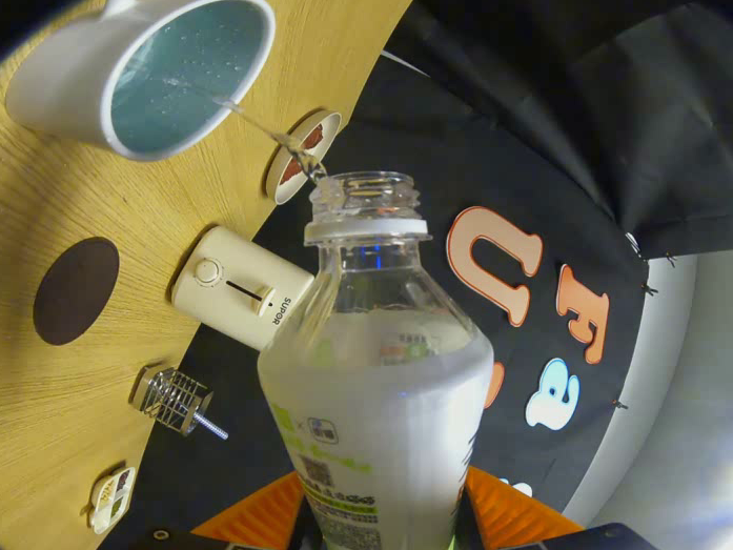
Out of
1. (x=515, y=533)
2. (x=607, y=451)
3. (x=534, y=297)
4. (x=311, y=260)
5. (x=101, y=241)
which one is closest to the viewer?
(x=515, y=533)

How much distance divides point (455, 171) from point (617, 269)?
0.81 m

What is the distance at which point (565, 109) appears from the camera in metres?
0.77

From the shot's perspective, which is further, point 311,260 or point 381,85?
point 381,85

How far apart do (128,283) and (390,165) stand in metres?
0.67

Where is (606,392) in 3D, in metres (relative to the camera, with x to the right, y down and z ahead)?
(0.861, 0.455, 0.949)

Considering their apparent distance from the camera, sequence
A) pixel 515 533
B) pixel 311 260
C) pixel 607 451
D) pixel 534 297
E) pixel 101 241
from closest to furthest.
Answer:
1. pixel 515 533
2. pixel 101 241
3. pixel 311 260
4. pixel 534 297
5. pixel 607 451

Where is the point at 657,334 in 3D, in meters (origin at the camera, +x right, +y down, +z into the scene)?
(1.403, 0.272, 1.204)

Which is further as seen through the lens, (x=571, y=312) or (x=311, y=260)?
(x=571, y=312)

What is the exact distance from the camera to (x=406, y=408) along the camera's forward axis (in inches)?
2.57

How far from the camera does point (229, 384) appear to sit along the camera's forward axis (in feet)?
1.89

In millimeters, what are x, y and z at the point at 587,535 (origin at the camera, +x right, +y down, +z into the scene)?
(56, 74, 48)

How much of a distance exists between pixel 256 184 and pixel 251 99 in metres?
0.18

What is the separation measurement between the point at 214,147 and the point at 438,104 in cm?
83.0

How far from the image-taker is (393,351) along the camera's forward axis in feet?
0.23

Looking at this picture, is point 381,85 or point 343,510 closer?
point 343,510

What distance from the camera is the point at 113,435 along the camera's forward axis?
32.5cm

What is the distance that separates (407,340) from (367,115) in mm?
896

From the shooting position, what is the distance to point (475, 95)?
0.85 m

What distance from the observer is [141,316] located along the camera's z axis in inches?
12.30

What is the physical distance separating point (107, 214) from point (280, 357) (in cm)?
20.4

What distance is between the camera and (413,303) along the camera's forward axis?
8.2 centimetres

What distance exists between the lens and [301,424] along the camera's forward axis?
7.2 cm
